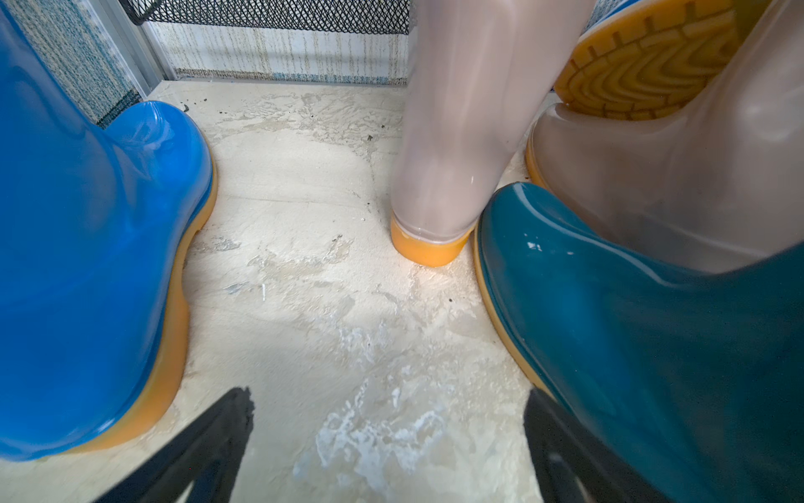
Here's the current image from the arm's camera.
Operator: Is the blue boot at pixel <107, 200> less than 24 cm from where the fingers end?
Robot: Yes.
